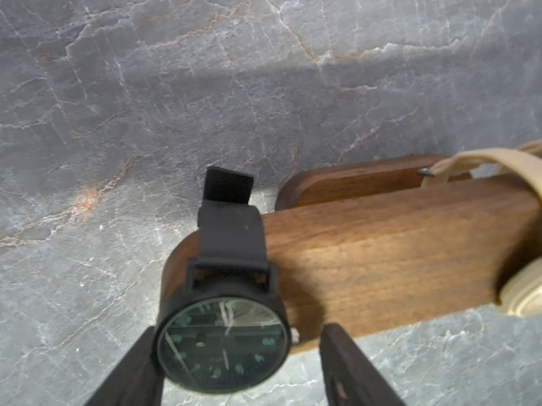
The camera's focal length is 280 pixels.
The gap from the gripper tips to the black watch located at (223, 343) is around two centimetres.
